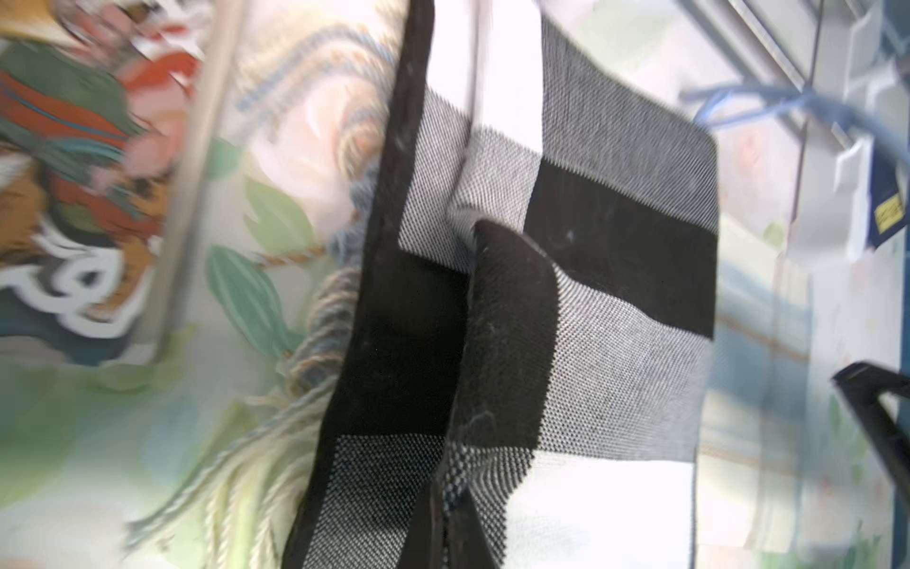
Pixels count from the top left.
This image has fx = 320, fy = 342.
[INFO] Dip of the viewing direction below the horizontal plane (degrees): 65
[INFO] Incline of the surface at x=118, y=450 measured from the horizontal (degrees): 0
